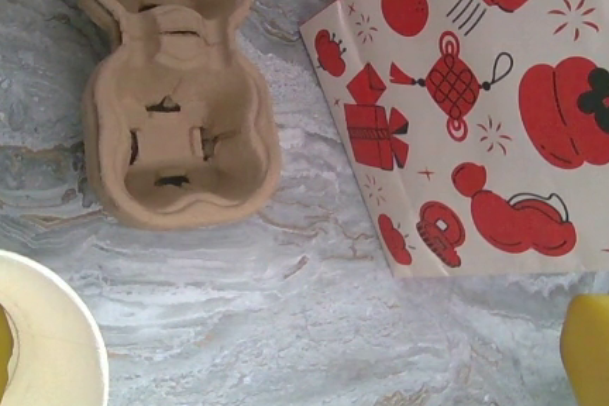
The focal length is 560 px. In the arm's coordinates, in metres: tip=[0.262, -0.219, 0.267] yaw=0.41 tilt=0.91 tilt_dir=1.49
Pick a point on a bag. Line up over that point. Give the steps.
Bag: pixel (519, 72)
Where the gripper would land: (41, 314)
Offset right in the image ≈ 0.194 m
Offset up in the image ≈ 0.121 m
Image right, in the arm's axes = (cos(yaw), sin(yaw)) = (cos(0.41), sin(0.41)) = (0.917, 0.399)
Image up, in the arm's axes = (-sin(yaw), cos(yaw)) = (-0.399, 0.917)
Move = offset right * image right + offset up * image up = 0.194 * (0.917, 0.399) + 0.121 * (-0.399, 0.917) = (0.130, 0.188) m
Target = tip + move = (0.262, -0.219) + (0.130, 0.188) = (0.392, -0.031) m
Length of the move = sqrt(0.130^2 + 0.188^2) = 0.229 m
Lined up to begin with (within 0.02 m)? 0.229 >= 0.02, so no
